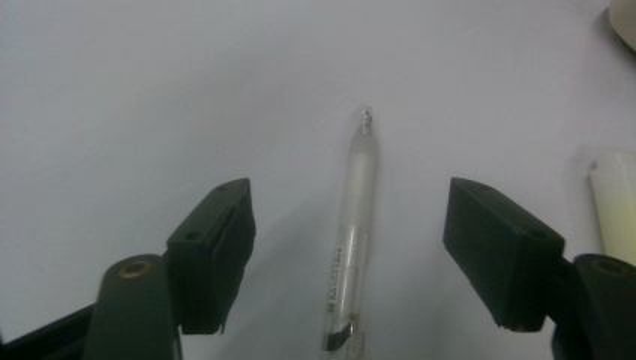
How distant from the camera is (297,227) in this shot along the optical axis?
0.136 meters

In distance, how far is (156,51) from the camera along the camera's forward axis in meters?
0.168

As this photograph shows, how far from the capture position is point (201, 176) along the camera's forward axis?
0.145 metres

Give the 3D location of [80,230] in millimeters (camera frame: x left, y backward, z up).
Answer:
(102, -139, -21)

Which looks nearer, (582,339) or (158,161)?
(582,339)

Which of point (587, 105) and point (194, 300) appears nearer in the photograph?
point (194, 300)

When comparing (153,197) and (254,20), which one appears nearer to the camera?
(153,197)

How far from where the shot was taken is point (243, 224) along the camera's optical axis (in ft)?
0.287

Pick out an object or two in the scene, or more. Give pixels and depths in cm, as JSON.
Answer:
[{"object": "white table", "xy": [150, 90], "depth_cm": 16.0}]

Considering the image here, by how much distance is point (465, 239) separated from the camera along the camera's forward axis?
8.8 centimetres

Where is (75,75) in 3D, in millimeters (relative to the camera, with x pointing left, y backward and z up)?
(124, -165, 53)

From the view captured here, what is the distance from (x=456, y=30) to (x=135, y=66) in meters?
0.165

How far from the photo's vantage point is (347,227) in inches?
5.16

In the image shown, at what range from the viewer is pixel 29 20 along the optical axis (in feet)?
0.581

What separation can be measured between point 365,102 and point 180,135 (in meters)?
0.088

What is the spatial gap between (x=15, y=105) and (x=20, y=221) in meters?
0.061

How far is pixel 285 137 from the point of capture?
15.0 centimetres

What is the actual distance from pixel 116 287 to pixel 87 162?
0.117 m
